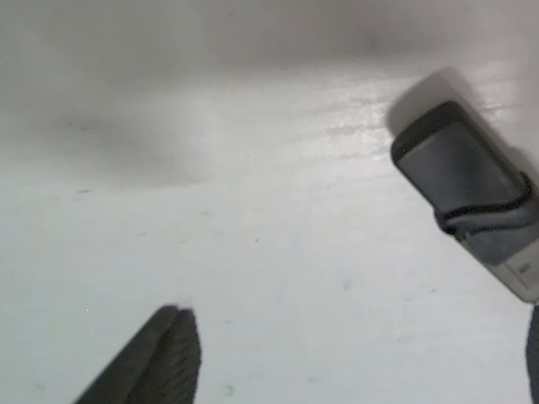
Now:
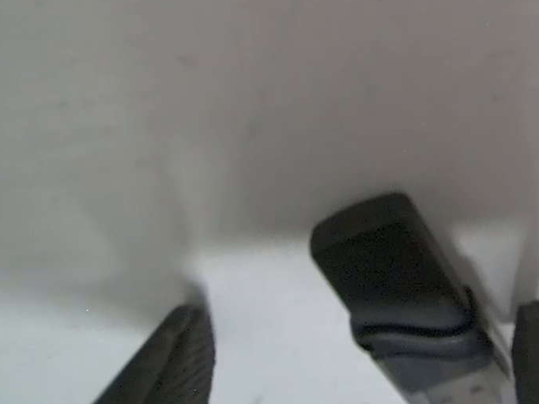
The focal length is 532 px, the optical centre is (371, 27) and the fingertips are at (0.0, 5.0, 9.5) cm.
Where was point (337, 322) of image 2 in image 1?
[421, 211]
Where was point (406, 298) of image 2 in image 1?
[475, 183]
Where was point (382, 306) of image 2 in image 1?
[457, 192]
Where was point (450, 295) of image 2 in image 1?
[508, 175]
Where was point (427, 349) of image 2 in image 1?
[499, 222]
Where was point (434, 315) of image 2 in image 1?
[499, 193]
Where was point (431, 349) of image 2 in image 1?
[503, 222]
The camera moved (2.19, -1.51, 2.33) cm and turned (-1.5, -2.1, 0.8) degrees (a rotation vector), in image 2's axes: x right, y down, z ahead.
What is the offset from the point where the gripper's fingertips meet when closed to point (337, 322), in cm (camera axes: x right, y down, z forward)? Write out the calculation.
In image 1: (421, 211)
Lens distortion: small
Without the rotation = (421, 211) rotated by (1.5, 2.1, -0.8) degrees = (443, 195)
Shift in y = 195 - 322 = -127 px
Pixels from centre = 195 - 27 = 168 px
Depth = (focal length * move down - pixels from centre * move ahead) / shift = (532 * (-1.51) - 168 * 2.33) / (-127) = (-803.32 - 391.44) / (-127) = -1194.76 / (-127) = 9.4 cm
Right of the camera ≈ -0.6 cm
Down from the camera ≈ 4.9 cm
From the fingertips = (right, down, depth) - fingertips = (-0.6, 4.9, 9.4) - (0.0, 5.0, 9.5) = (-0.6, -0.1, -0.1) cm
Would the fingertips close on that exact spot? yes
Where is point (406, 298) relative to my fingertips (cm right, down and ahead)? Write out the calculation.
In image 1: (475, 183)
Lens distortion: small
Without the rotation = (475, 183) rotated by (1.5, 2.1, -0.8) degrees = (497, 168)
Shift in y = 168 - 298 = -130 px
Pixels from centre = 168 - 27 = 141 px
Depth = (focal length * move down - pixels from centre * move ahead) / shift = (532 * (-1.51) - 141 * 2.33) / (-130) = (-803.32 - 328.53) / (-130) = -1131.85 / (-130) = 8.7 cm
Right of the camera ≈ 0.6 cm
Down from the camera ≈ 4.1 cm
From the fingertips = (right, down, depth) - fingertips = (0.6, 4.1, 8.7) - (0.0, 5.0, 9.5) = (0.6, -0.9, -0.8) cm
Would the fingertips close on that exact spot? maybe
